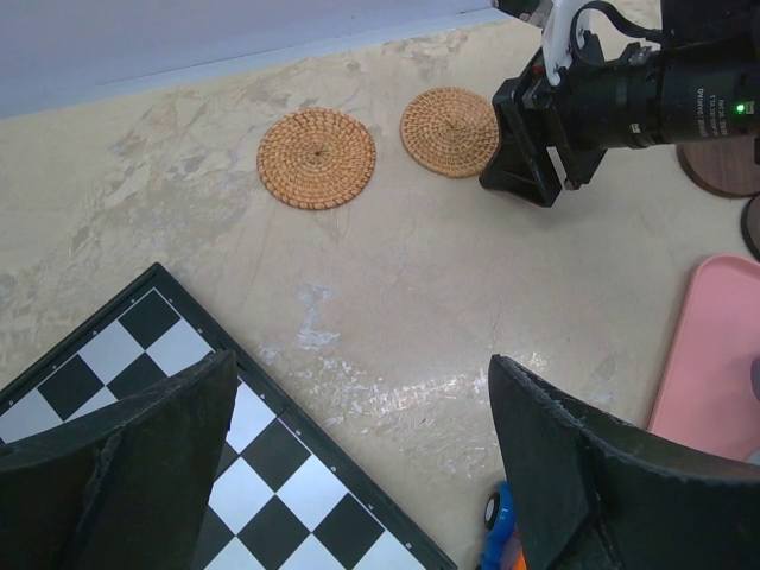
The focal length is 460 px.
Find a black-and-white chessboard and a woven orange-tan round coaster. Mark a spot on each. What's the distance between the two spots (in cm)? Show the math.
Black-and-white chessboard: pixel (293, 505), depth: about 31.2 cm
Woven orange-tan round coaster: pixel (315, 160), depth: about 41.9 cm
Offset in the image plane: about 26.2 cm
Depth offset = 41.9 - 31.2 = 10.7 cm
Total distance = sqrt(offset in the image plane^2 + depth offset^2) = sqrt(26.2^2 + 10.7^2) = 28.3 cm
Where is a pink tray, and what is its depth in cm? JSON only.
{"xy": [705, 406], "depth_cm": 36.0}
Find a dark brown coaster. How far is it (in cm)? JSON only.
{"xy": [721, 166], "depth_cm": 42.8}
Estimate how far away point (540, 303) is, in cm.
38.6
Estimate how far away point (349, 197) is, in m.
0.408
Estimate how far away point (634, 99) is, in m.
0.276
